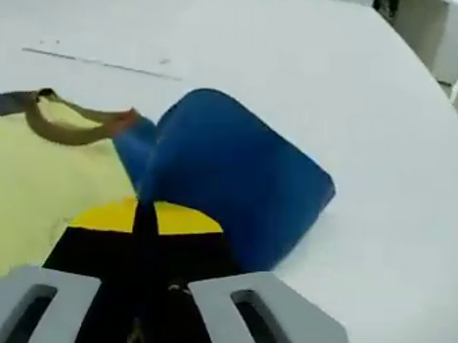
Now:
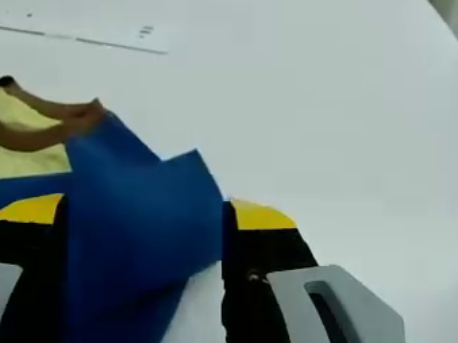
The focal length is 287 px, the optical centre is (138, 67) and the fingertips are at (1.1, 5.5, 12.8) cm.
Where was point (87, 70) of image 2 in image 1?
[117, 89]
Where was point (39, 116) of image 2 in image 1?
[83, 119]
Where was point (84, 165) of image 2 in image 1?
[131, 157]
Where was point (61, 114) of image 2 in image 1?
[101, 118]
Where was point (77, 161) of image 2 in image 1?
[124, 153]
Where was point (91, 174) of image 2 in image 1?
[138, 165]
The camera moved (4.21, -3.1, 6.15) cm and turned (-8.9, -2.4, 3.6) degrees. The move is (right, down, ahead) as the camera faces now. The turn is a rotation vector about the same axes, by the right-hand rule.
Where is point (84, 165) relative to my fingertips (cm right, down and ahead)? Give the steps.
Same point in image 1: (131, 157)
Lens distortion: small
Without the rotation = (131, 157) rotated by (8.9, 2.4, -3.6) degrees = (147, 110)
Shift in x = 147 − 84 = 63 px
Pixels from centre = 147 − 138 = 9 px
Depth = (focal length × move right − pixels from centre × move ahead) ÷ shift = (287 × 4.21 − 9 × 6.15) ÷ 63 = (1208.27 − 55.35) ÷ 63 = 1152.92 ÷ 63 = 18.3 cm
Right of the camera ≈ -3.6 cm
Down from the camera ≈ 6.6 cm
Offset = (right, down, depth) − fingertips = (-3.6, 6.6, 18.3) − (1.1, 5.5, 12.8) = (-4.7, 1.1, 5.5) cm
Between the fingers? no
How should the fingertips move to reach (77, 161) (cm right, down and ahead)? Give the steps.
Same point in image 1: (124, 153)
Lens distortion: small
Without the rotation = (124, 153) rotated by (8.9, 2.4, -3.6) degrees = (140, 106)
Shift in x = 140 − 77 = 63 px
Pixels from centre = 140 − 138 = 2 px
Depth = (focal length × move right − pixels from centre × move ahead) ÷ shift = (287 × 4.21 − 2 × 6.15) ÷ 63 = (1208.27 − 12.3) ÷ 63 = 1195.97 ÷ 63 = 19.0 cm
Right of the camera ≈ -4.3 cm
Down from the camera ≈ 6.5 cm
Offset = (right, down, depth) − fingertips = (-4.3, 6.5, 19.0) − (1.1, 5.5, 12.8) = (-5.4, 1.0, 6.2) cm
Between the fingers? no
